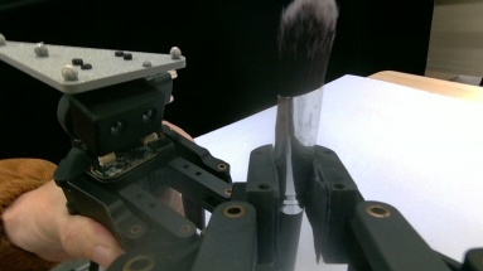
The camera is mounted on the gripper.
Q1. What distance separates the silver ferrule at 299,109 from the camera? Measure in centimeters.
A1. 7.8 cm

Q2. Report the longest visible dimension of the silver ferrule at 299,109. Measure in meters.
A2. 0.037 m

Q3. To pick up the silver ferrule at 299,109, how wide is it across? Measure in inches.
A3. 0.5 in

